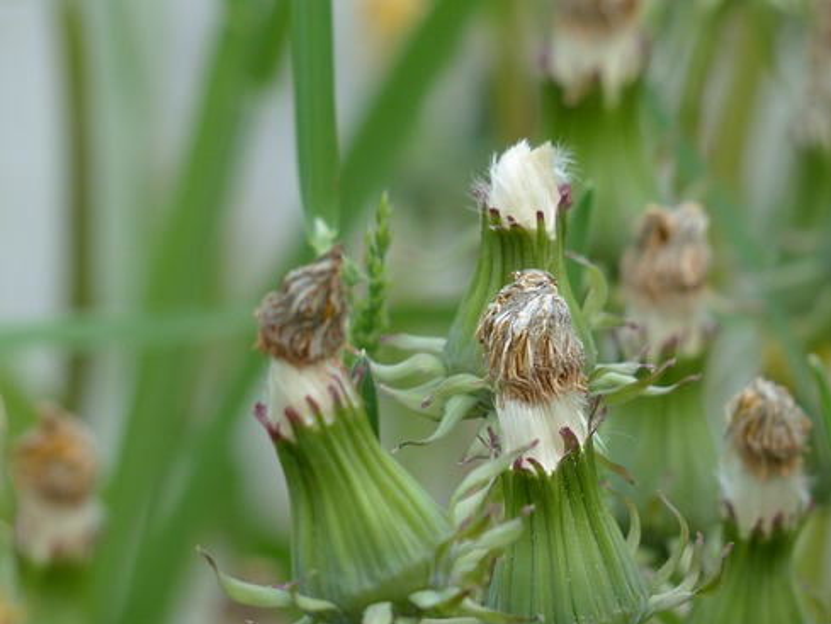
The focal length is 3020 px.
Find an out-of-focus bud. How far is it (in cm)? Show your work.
Position in the image: (678, 342)
Opposite edges: (661, 553), (668, 209)
Apparent size = √((668 − 661)² + (553 − 209)²) = 344 px
Actual size ≈ 2.8 cm
Distance from the camera = focal length × actual size / apparent size = 3020 × 2.8 / 344 = 24.6 cm
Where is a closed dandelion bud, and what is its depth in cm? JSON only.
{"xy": [556, 485], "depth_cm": 20.5}
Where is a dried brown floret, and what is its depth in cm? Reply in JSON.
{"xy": [306, 313], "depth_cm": 20.4}
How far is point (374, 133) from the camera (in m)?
0.325
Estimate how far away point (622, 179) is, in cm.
27.4
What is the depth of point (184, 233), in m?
0.369
